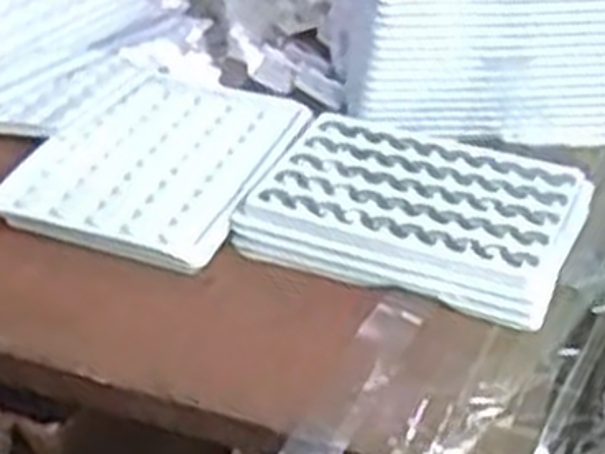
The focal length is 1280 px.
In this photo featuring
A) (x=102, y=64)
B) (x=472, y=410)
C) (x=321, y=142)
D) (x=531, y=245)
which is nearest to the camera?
(x=472, y=410)

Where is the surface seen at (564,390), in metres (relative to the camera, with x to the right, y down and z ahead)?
(0.092, 0.057, 0.445)

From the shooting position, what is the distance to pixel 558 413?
440 millimetres

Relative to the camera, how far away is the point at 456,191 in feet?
1.707

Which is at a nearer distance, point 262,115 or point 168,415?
point 168,415

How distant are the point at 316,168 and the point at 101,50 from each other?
13.9 cm

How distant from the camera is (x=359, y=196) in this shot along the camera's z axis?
0.517 meters

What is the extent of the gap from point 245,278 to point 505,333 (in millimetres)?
103

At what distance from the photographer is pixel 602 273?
19.12 inches

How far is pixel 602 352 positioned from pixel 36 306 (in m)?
0.209

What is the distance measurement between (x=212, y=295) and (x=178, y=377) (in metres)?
0.050

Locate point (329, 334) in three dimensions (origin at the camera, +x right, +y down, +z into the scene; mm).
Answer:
(10, 40, 481)

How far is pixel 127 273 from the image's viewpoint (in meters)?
0.503

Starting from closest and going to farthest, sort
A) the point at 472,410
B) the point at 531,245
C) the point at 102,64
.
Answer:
the point at 472,410 < the point at 531,245 < the point at 102,64

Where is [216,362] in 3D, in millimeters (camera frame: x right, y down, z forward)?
(-30, 48, 458)

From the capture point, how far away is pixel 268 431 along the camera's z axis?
43.7cm

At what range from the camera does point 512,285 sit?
0.475 metres

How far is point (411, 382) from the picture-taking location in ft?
1.489

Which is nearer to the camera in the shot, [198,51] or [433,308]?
[433,308]

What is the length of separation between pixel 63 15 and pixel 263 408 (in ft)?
0.919

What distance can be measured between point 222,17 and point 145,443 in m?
0.228

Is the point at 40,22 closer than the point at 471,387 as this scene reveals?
No

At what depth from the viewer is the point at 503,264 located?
1.587 ft
